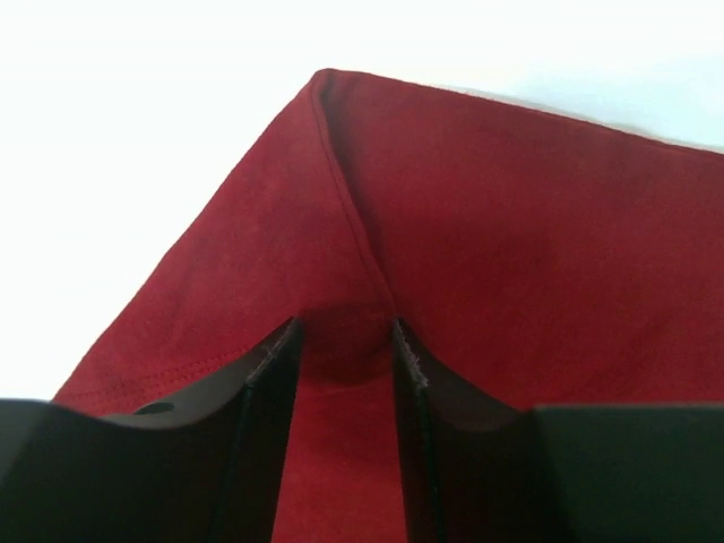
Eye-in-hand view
How should I move, left or right, to get my gripper in line with the dark red t-shirt at <509, 226>?
Answer:
Right.
How far away from the viewer does the dark red t-shirt at <509, 226> sit? Give it in inches. Roughly is fine.
Answer:
About 6 inches.
